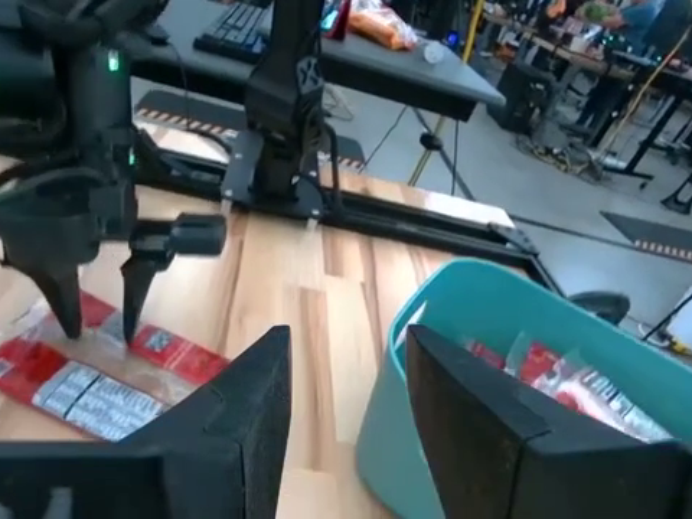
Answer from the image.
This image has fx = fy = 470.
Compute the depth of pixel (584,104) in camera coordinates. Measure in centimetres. Estimated at 450.8 cm.
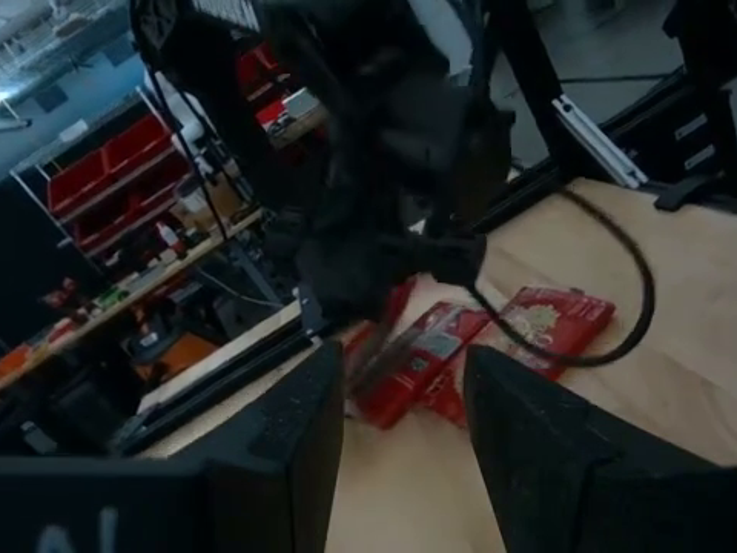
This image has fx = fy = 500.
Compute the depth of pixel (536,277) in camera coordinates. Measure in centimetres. Estimated at 52.0 cm.
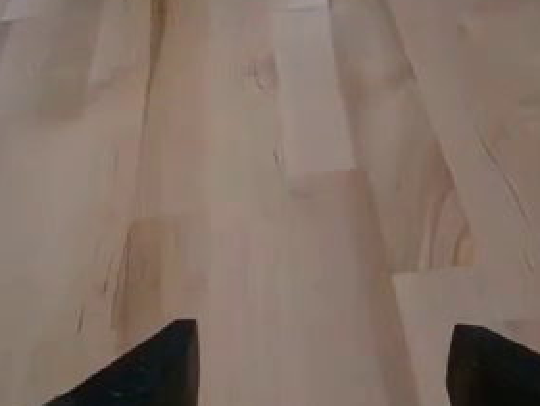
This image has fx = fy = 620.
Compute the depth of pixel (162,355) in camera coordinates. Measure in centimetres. Estimated at 8.8 cm.
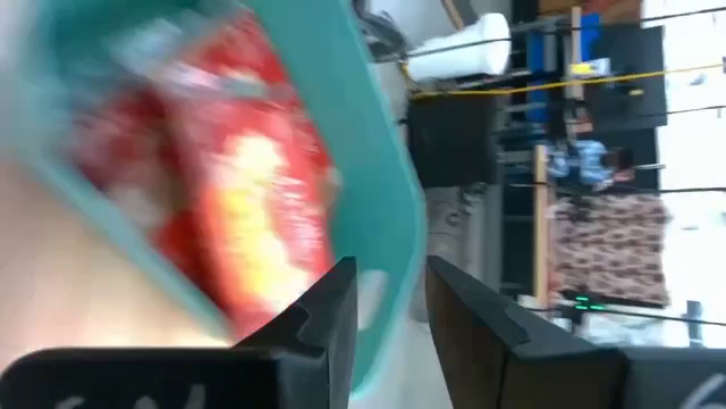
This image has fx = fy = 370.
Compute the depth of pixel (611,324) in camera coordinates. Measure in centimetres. Estimated at 232.8 cm.
